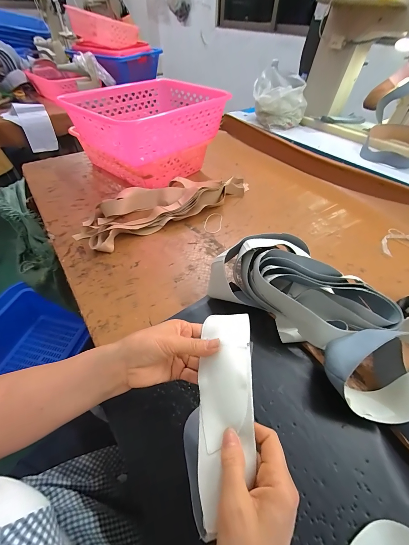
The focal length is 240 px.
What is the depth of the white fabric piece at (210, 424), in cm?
27.3
